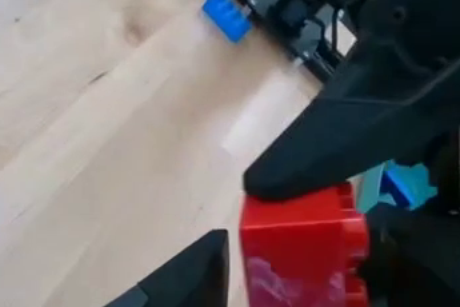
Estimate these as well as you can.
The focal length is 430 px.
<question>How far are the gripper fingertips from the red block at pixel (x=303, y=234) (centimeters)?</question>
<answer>Approx. 2.8 cm.</answer>
